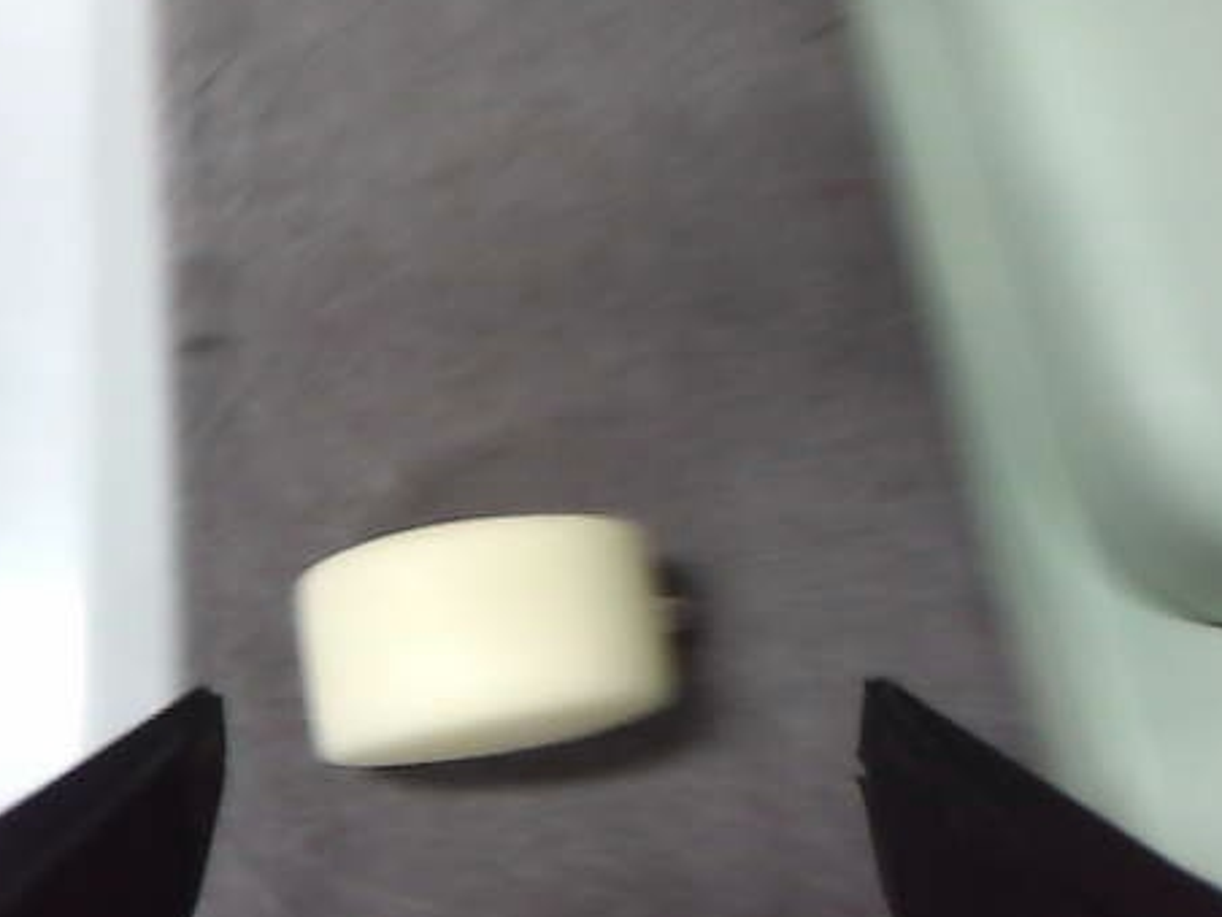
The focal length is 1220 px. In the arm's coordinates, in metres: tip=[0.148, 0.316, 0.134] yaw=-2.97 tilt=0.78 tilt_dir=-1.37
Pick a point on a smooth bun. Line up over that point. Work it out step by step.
Smooth bun: pixel (487, 637)
Spot straight below the gripper: (555, 829)
Error right in the image ≈ -0.011 m
Error up in the image ≈ 0.025 m
Image right, in the arm's axes = (cos(yaw), sin(yaw)) = (cos(-2.97), sin(-2.97)) = (-0.985, -0.171)
Image up, in the arm's axes = (-sin(yaw), cos(yaw)) = (0.171, -0.985)
Move = error right × image right + error up × image up = -0.011 × (-0.985, -0.171) + 0.025 × (0.171, -0.985) = (0.015, -0.023) m
New position = tip + move = (0.148, 0.316) + (0.015, -0.023) = (0.163, 0.293) m
Distance to move = √(0.015² + (-0.023)²) = 0.027 m
Lined up before the move (within 0.02 m)? 0.027 ≥ 0.02, so no
